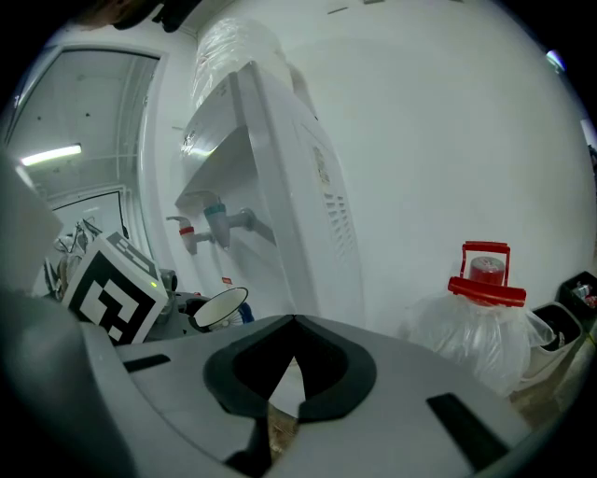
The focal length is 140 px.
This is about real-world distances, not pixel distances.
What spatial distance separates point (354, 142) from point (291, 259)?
1.121ft

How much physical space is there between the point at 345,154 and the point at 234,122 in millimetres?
285

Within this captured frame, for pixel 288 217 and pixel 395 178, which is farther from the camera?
pixel 395 178

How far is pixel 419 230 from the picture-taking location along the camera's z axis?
27.0cm

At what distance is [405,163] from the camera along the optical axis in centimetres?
25.2

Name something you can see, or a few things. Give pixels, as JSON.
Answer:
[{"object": "cup", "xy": [220, 307]}]

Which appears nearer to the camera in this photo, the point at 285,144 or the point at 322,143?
the point at 285,144

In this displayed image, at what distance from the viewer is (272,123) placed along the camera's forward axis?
10.3 cm

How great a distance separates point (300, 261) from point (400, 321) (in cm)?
40.3

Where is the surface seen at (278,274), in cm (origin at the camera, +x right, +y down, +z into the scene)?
(-2.5, 4.2, 17.6)

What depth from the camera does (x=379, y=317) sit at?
0.351m

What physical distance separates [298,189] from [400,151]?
30.7 cm

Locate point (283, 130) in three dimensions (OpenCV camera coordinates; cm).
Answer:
(-1.4, -10.8, 11.6)

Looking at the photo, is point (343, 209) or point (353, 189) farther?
point (353, 189)

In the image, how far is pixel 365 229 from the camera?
333mm

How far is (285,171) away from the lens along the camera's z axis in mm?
112

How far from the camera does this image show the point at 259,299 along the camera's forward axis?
21.1 centimetres

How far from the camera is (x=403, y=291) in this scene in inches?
12.27
